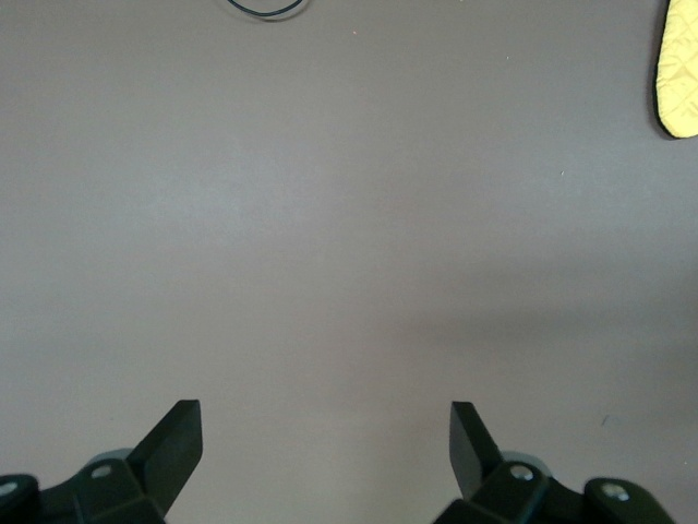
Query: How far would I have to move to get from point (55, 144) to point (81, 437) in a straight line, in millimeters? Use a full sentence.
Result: The estimated distance from point (81, 437) to point (55, 144) is 450 millimeters.
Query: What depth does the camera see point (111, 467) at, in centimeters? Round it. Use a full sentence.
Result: The distance from the camera to point (111, 467) is 11 centimeters.
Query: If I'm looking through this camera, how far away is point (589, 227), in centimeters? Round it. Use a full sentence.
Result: The depth of point (589, 227) is 61 centimeters.
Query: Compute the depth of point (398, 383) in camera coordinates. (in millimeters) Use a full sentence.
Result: Seen from the camera, point (398, 383) lies at a depth of 635 millimeters.
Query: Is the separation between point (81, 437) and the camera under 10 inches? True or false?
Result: false
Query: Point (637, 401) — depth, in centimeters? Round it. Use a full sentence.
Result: The estimated depth of point (637, 401) from the camera is 63 centimeters.
